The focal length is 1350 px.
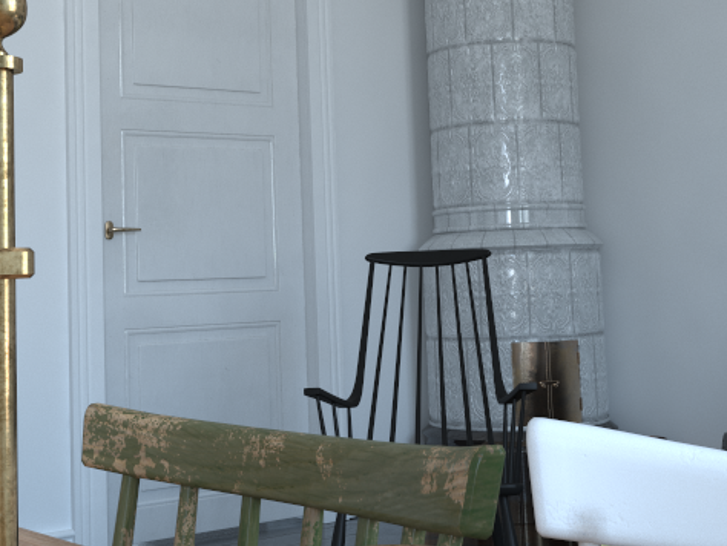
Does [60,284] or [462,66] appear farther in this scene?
[462,66]

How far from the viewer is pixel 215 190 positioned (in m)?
5.08

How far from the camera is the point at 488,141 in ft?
17.1

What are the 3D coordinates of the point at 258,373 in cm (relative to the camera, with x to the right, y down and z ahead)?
(-40, 38, 519)

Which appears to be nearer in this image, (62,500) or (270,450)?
(270,450)

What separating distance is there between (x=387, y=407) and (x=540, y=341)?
74 centimetres

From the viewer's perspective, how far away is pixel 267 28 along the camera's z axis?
5254 millimetres

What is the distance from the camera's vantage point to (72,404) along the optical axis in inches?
182

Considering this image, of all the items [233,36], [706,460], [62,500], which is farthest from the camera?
[233,36]

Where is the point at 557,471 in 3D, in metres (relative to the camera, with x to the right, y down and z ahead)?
(0.10, 0.10, 0.74)

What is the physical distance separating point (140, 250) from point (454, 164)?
4.21 feet

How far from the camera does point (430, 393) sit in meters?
5.44

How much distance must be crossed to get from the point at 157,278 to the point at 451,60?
1.44 meters

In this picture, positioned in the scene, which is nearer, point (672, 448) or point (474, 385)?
point (672, 448)

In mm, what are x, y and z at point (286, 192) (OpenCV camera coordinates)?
(-304, -317, 5287)

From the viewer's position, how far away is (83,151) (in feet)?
15.3

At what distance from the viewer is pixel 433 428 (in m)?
5.38

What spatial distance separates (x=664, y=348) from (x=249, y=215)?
5.54 ft

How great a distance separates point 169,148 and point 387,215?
40.4 inches

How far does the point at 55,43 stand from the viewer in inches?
182

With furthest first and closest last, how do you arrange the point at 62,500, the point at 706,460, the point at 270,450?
the point at 62,500
the point at 270,450
the point at 706,460

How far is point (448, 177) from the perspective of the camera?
5.32 m

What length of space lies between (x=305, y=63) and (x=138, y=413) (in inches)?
169
